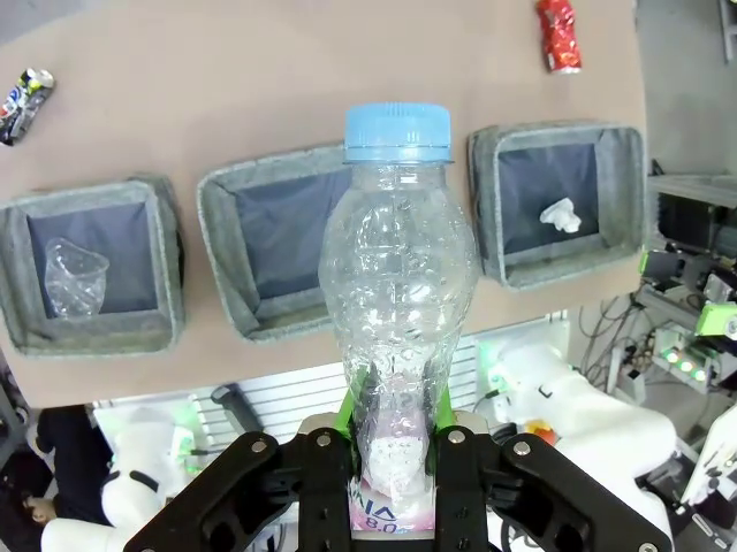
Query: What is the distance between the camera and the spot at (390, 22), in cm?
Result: 49.8 centimetres.
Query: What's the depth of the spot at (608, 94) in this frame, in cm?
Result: 59.7 centimetres.
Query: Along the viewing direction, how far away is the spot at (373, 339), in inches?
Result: 4.0 inches.
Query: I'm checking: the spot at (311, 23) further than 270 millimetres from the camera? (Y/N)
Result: Y.
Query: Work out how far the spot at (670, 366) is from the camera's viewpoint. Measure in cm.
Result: 203.9 centimetres.
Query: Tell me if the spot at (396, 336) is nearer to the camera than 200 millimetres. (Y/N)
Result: Y.
